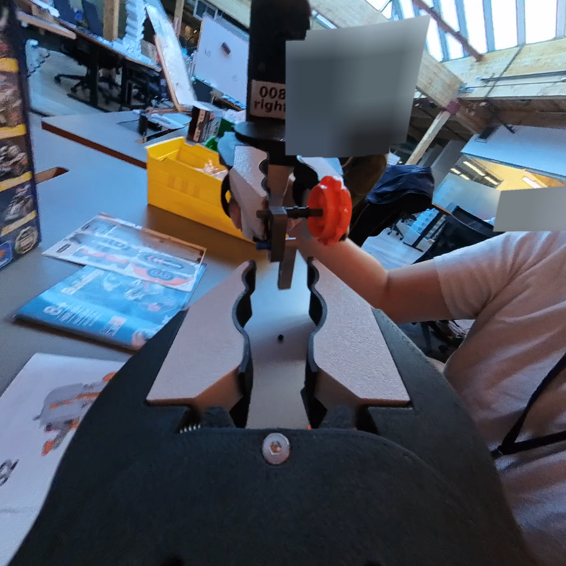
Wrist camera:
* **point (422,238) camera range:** 4861 mm.
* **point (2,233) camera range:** 221 mm.
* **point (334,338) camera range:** 81 mm.
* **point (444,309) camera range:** 385 mm.
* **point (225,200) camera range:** 204 mm.
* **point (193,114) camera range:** 1054 mm.
